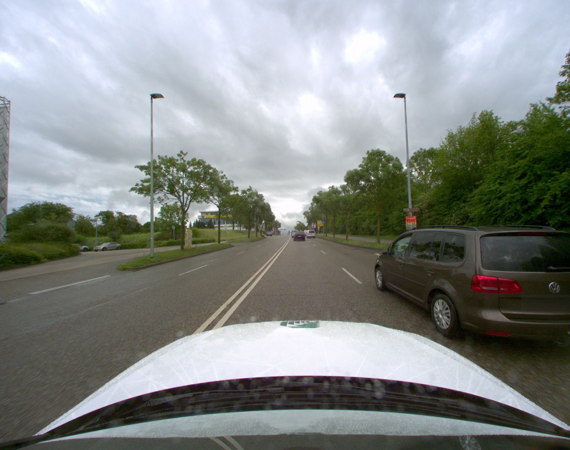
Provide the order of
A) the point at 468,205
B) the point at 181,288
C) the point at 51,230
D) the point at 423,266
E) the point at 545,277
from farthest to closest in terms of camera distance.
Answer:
the point at 51,230 > the point at 468,205 > the point at 181,288 > the point at 423,266 > the point at 545,277

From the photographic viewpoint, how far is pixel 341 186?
30598mm

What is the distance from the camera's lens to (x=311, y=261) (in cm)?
1229

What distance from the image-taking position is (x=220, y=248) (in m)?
25.2

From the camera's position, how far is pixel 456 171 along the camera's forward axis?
17784 millimetres

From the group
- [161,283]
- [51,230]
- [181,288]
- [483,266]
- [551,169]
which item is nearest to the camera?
[483,266]

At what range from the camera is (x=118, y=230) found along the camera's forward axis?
47.3m

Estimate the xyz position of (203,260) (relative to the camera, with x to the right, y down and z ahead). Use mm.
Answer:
(-4867, 2135, 14709)

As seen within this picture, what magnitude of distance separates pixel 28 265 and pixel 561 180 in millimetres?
27413

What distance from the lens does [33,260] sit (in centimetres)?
1422

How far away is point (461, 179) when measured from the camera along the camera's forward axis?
688 inches

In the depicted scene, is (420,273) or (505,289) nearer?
(505,289)

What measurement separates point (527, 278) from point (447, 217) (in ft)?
68.1

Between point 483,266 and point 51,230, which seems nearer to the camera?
point 483,266

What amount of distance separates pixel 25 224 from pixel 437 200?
32370 millimetres

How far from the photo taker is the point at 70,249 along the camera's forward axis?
20296mm

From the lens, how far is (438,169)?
61.9 feet

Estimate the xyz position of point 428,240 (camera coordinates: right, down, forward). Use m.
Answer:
(2.49, 0.27, 4.05)

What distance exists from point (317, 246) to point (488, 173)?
554 inches

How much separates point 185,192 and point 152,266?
8040 millimetres

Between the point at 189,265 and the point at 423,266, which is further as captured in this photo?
the point at 189,265

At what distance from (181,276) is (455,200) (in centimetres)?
2076

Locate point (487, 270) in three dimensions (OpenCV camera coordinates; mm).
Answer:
(2358, 517, 2666)
